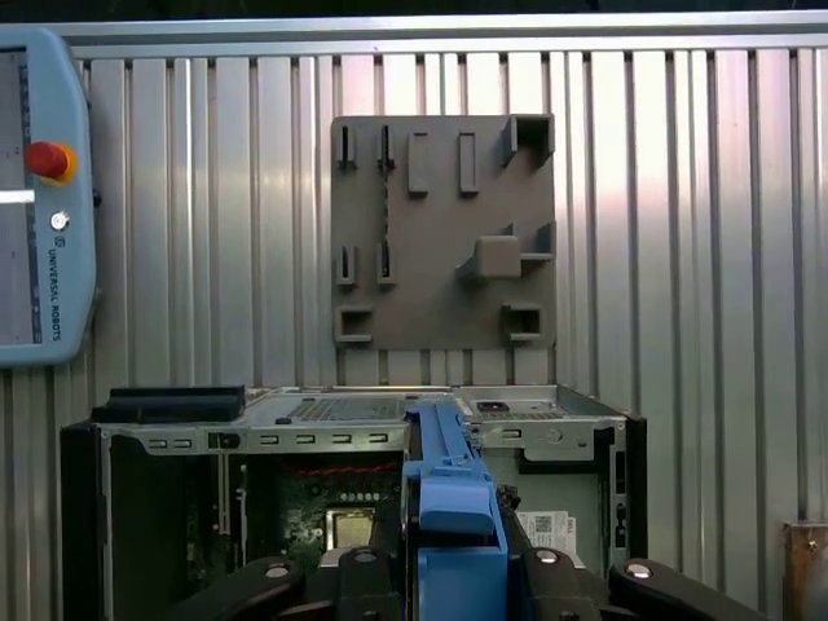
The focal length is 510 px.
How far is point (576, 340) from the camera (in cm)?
48.3
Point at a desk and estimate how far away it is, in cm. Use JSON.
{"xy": [699, 194], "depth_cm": 48.3}
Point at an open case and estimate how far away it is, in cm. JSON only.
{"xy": [170, 428], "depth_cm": 31.0}
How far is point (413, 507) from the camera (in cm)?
13.9
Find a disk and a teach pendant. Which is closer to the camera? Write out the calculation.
Disk: pixel (453, 497), depth ≈ 12.9 cm
Teach pendant: pixel (39, 194), depth ≈ 43.8 cm
Comparison: 12.9 < 43.8
Closer to the camera: disk
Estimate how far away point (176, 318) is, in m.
0.480
